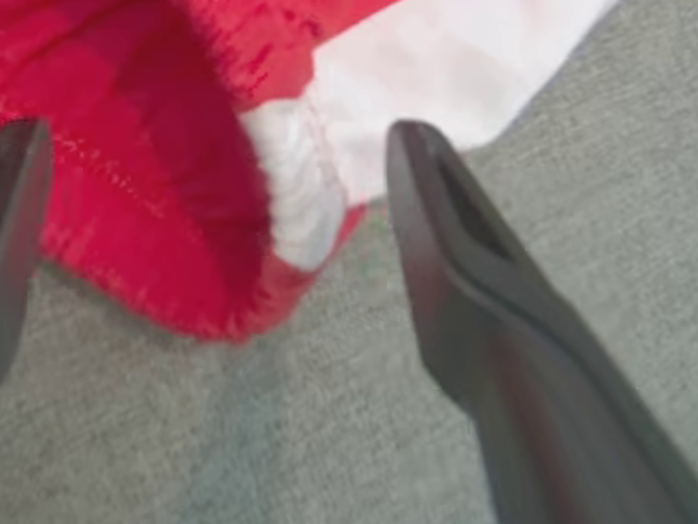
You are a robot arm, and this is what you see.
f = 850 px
Question: For the log: distance between point 648,488 and point 213,448?
A: 35 millimeters B: 17 millimeters C: 140 millimeters D: 70 millimeters
Answer: D

Question: What is the direct line distance between point 493,370 and point 621,277?
A: 53 millimeters B: 105 millimeters
Answer: B

Question: What's the camera's distance to point 37,343?
A: 111 millimeters B: 64 millimeters
Answer: A

Question: How far is point 621,277 from where the picture was taken?
A: 59 millimeters B: 179 millimeters C: 34 millimeters D: 103 millimeters
Answer: B

Question: How much distance separates the camera from point 360,490?
A: 96 millimeters B: 143 millimeters C: 316 millimeters D: 213 millimeters
Answer: B

Question: Can you tell if point 536,402 is more than 60 millimeters away from the camera?
A: No B: Yes
Answer: B

Question: Please verify whether the lens is less than 100 millimeters from point 493,370.
A: Yes B: No
Answer: A

Question: Could you estimate how far point 648,488 is from the camera?
A: 45 millimeters B: 72 millimeters
Answer: B

